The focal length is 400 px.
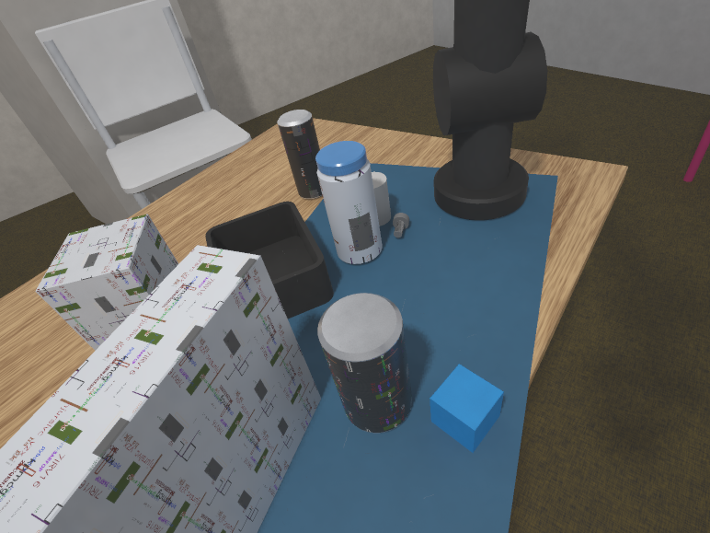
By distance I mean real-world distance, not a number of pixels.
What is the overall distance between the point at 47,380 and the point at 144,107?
4.254ft

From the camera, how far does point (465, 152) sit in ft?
1.731

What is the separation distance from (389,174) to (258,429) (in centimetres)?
49.6

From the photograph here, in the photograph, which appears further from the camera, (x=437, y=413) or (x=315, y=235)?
(x=315, y=235)

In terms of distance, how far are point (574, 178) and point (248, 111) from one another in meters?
2.491

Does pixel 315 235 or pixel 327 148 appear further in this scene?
pixel 315 235

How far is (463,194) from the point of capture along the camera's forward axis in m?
0.552

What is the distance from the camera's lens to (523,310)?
0.439 meters

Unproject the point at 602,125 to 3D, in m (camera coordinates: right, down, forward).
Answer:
(1.177, -0.668, 1.916)

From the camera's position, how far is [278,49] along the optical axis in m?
2.583

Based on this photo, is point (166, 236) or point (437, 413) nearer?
point (437, 413)

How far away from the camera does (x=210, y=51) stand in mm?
2369

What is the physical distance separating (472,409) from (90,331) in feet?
1.005

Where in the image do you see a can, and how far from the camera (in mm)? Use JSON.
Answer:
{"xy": [368, 360], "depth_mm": 286}

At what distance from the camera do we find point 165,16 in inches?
53.82

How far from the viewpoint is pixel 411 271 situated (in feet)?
1.675

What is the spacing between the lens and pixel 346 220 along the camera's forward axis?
0.480 meters

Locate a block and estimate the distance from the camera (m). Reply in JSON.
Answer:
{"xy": [465, 407], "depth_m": 0.327}

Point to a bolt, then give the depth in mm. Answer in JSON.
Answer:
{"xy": [400, 224], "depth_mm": 558}

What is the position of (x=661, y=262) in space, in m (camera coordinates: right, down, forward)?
(0.956, -0.011, 1.263)

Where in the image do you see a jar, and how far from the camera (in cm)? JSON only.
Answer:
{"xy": [349, 201], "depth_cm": 46.1}
